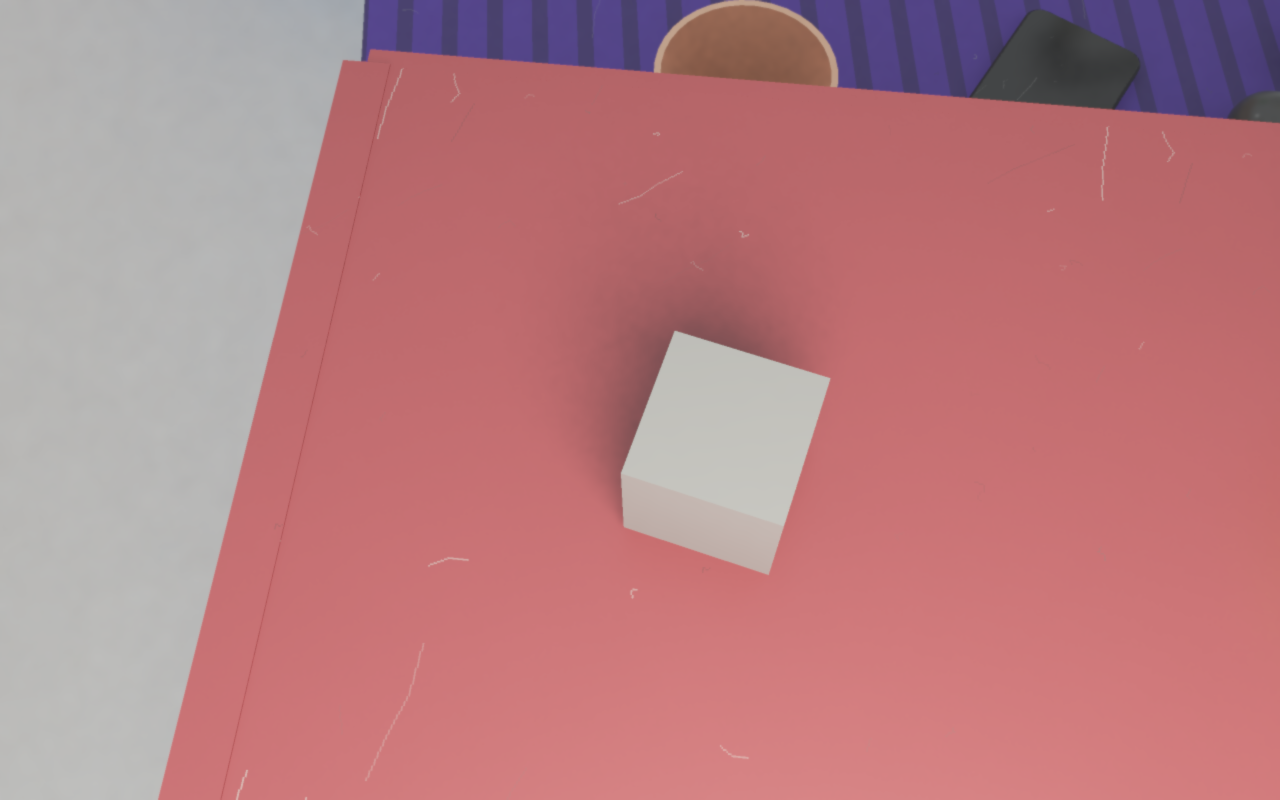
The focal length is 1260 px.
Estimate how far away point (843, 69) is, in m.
0.714
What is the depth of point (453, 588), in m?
0.206
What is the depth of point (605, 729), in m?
0.196
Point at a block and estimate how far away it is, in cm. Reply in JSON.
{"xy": [720, 451], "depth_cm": 18.8}
